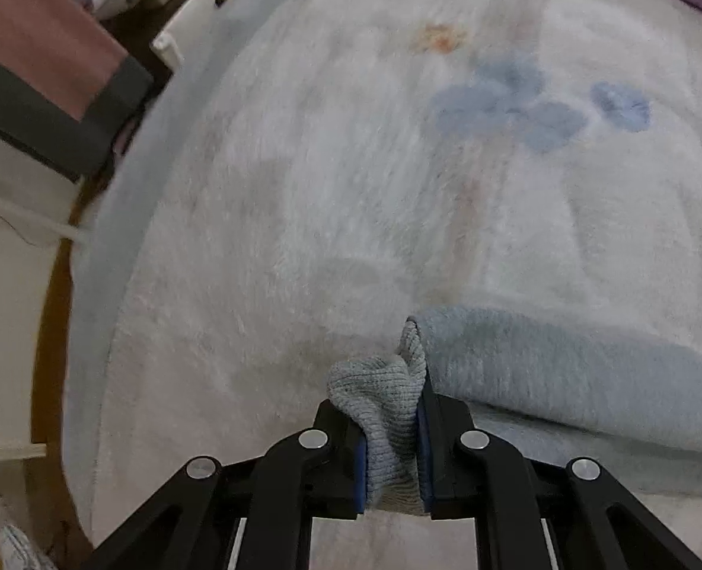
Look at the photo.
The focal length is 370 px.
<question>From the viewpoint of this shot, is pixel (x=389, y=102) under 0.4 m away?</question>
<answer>Yes</answer>
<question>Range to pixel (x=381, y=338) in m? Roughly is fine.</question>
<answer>0.21</answer>
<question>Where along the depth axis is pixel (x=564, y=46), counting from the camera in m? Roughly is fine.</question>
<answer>0.22</answer>
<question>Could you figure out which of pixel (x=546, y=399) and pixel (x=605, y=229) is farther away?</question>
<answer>pixel (x=605, y=229)</answer>
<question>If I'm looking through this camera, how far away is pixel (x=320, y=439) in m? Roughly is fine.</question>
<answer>0.08</answer>
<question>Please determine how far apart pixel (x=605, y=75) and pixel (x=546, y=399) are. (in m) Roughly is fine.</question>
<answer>0.26</answer>
